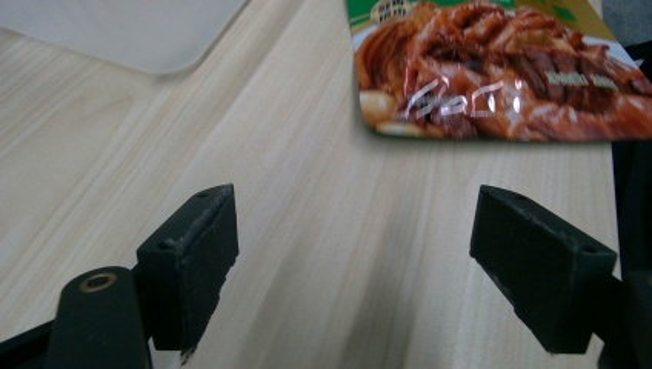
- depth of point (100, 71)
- I'd estimate 17.5 centimetres.
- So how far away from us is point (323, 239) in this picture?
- 13.8 centimetres.
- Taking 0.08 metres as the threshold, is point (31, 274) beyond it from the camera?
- Yes
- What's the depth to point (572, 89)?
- I'd say 16.6 centimetres.
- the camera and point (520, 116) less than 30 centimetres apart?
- Yes
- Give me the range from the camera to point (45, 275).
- Approximately 12.5 centimetres.
